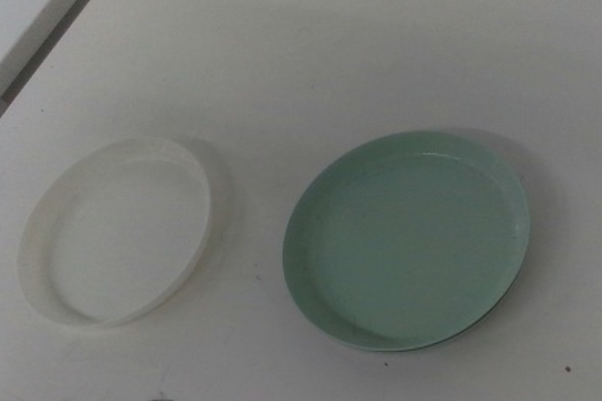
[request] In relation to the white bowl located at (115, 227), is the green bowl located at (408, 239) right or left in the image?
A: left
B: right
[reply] B
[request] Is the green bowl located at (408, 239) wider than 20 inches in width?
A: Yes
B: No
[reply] B
